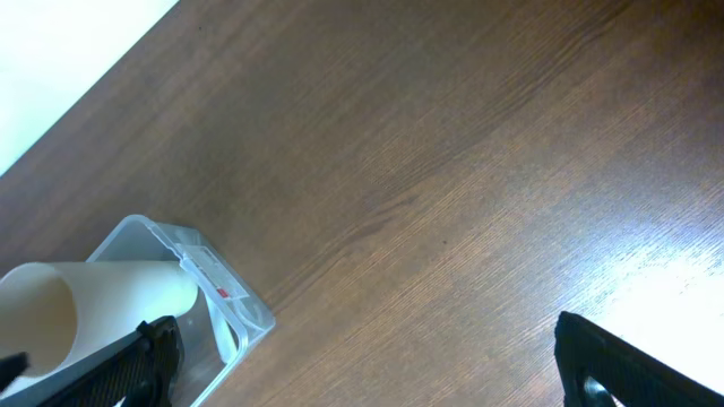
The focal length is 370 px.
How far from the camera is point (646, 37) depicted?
38.5 cm

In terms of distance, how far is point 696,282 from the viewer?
0.35 metres

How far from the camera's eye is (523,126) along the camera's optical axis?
0.40 metres

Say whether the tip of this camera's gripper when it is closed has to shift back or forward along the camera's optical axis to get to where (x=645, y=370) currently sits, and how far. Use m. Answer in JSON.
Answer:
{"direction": "back", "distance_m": 0.029}

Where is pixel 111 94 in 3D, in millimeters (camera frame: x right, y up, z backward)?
(-346, 151, -509)

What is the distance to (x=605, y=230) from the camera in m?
0.37

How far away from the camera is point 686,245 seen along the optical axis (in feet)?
1.17

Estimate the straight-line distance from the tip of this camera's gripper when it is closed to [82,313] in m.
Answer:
0.29

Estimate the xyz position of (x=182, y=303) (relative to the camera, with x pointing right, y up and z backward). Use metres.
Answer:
(-0.204, -0.118, -0.423)

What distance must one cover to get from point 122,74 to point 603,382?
0.62 meters

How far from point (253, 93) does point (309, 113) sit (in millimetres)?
81

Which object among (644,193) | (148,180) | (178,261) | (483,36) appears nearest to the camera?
(644,193)

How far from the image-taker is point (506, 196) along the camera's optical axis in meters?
0.40

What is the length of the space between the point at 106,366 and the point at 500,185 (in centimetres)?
38.9

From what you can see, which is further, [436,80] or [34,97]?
[34,97]

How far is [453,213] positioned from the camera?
0.40 meters

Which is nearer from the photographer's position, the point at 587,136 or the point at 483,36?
the point at 587,136

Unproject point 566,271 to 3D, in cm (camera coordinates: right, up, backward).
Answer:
(21.4, -7.2, -37.6)

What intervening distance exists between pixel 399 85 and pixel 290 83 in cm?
13.7

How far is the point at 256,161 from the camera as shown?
45.6 cm

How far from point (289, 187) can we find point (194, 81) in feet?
0.66

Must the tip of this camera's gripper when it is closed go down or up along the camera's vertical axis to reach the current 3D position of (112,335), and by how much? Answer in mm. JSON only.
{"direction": "down", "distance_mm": 77}

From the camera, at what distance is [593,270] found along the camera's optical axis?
37.1cm

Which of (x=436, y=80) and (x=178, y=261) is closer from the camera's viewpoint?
(x=436, y=80)

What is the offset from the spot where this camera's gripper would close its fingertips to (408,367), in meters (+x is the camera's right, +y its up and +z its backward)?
(0.055, -0.145, -0.301)

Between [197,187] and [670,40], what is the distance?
56.0 centimetres

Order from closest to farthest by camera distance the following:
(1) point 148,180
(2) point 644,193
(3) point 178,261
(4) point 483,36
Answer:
(2) point 644,193 → (4) point 483,36 → (3) point 178,261 → (1) point 148,180
